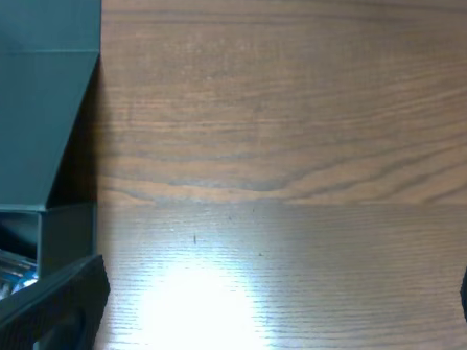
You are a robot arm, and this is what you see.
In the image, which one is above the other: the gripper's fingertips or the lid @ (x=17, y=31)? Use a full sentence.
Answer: In the image, the lid @ (x=17, y=31) is above the gripper's fingertips.
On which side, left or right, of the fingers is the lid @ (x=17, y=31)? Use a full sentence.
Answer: With the gripper as reference, the lid @ (x=17, y=31) sits to the left.
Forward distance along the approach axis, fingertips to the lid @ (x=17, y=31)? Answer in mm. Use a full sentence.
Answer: The lid @ (x=17, y=31) lies ahead of the gripper tips, along the gripper axis, by 334mm.
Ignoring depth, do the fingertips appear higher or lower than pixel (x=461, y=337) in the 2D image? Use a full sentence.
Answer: In the 2D image, the fingertips appear higher than pixel (x=461, y=337).
